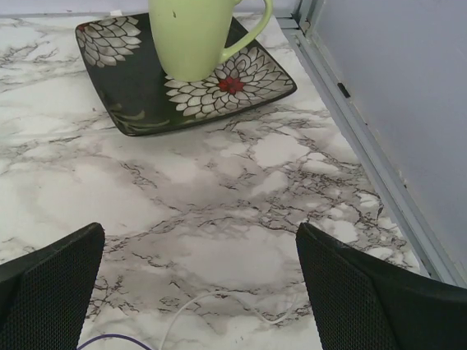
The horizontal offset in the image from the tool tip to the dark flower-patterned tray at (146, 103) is 2 inches left.
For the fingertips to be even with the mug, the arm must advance 8 inches.
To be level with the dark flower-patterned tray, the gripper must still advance 8 inches.
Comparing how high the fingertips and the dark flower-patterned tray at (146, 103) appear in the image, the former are lower.
